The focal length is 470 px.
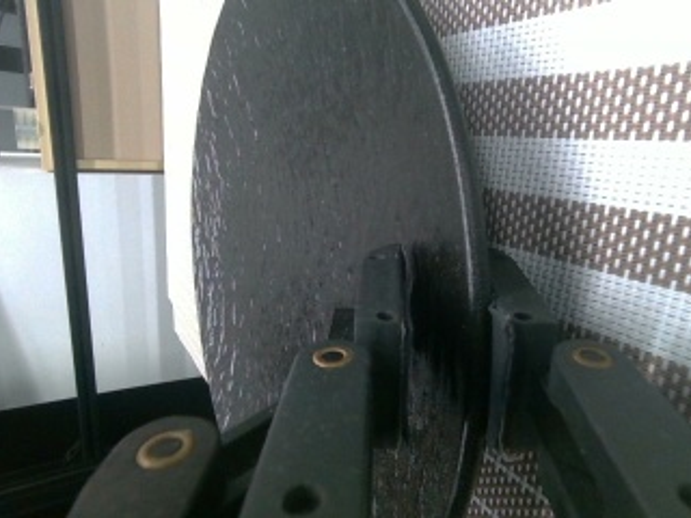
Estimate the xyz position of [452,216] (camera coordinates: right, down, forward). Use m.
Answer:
(0.018, -0.007, 0.076)

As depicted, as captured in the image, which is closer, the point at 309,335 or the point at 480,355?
the point at 480,355

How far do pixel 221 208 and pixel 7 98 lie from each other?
1.80 metres

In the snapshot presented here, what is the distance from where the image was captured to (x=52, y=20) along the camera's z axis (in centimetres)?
99.1

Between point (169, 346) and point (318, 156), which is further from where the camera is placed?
point (169, 346)

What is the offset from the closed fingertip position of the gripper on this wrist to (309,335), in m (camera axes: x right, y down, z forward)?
(-0.031, 0.018, 0.048)

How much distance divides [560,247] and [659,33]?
0.124ft

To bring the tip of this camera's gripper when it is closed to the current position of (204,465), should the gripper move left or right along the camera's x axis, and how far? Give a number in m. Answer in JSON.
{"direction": "left", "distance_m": 0.035}

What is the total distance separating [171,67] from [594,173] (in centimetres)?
37.5

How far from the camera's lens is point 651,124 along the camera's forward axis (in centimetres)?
7.0

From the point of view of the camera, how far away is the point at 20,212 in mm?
1246

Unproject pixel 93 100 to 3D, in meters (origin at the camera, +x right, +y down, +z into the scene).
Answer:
(-0.669, -0.425, 1.307)

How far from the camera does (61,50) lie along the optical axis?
101.0 cm

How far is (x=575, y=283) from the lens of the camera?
8.3 centimetres

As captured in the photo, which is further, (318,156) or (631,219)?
(318,156)

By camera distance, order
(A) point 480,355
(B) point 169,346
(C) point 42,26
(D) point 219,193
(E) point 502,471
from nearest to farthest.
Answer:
1. (A) point 480,355
2. (E) point 502,471
3. (D) point 219,193
4. (C) point 42,26
5. (B) point 169,346

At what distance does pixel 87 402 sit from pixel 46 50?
76.9cm

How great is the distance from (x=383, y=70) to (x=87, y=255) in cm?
143.5

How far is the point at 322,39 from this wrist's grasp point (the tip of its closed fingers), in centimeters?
6.7

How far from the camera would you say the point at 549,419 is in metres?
0.06

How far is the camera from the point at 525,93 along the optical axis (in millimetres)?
90

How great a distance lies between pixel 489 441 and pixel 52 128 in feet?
3.86

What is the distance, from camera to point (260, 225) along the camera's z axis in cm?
19.1

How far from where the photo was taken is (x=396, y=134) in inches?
3.63

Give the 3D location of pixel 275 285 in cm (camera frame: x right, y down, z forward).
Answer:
(-2.6, 1.0, 18.3)

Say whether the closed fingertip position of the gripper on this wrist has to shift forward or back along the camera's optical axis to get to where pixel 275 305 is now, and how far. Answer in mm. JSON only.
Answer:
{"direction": "forward", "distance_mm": 71}

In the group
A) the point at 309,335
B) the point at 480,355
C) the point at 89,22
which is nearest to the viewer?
the point at 480,355
